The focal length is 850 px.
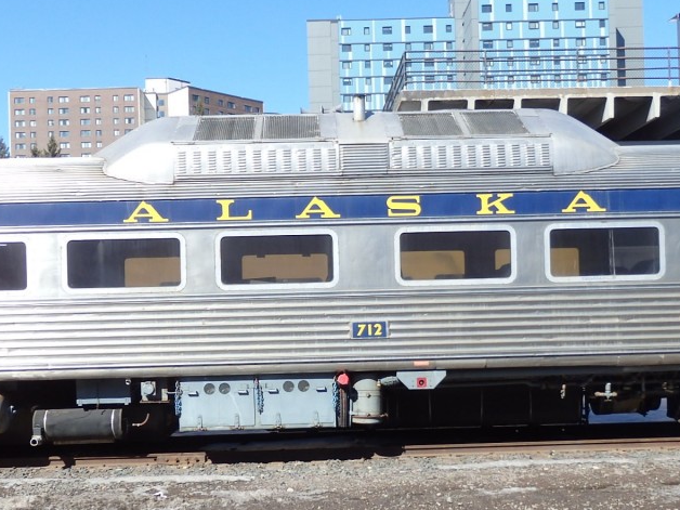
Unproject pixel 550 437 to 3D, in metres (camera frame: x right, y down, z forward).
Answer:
(2.51, 2.18, 10.00)

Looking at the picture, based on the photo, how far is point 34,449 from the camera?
975cm

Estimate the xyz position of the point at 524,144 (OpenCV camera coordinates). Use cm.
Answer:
(197, -117, 913)

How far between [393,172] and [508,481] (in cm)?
334

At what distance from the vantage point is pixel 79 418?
8843 mm

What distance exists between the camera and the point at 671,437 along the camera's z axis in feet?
31.6

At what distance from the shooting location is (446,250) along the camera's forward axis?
29.2 feet

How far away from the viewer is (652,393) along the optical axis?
9504 mm

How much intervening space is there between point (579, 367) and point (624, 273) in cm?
110

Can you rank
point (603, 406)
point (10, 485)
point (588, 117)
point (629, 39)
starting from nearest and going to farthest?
point (10, 485)
point (603, 406)
point (588, 117)
point (629, 39)

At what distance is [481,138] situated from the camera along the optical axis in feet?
30.1

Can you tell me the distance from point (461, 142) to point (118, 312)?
403 cm

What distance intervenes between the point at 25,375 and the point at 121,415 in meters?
1.08

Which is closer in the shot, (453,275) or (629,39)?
(453,275)

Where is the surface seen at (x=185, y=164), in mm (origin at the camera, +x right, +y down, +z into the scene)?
(-1607, -943, 8869)

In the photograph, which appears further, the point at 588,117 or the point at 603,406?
the point at 588,117

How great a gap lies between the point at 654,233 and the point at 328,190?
349cm

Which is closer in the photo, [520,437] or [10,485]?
[10,485]

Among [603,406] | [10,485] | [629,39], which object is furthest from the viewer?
[629,39]

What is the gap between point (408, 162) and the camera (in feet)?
29.5

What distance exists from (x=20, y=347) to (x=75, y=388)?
2.67 ft

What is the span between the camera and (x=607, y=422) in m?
10.8

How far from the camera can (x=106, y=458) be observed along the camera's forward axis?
934cm
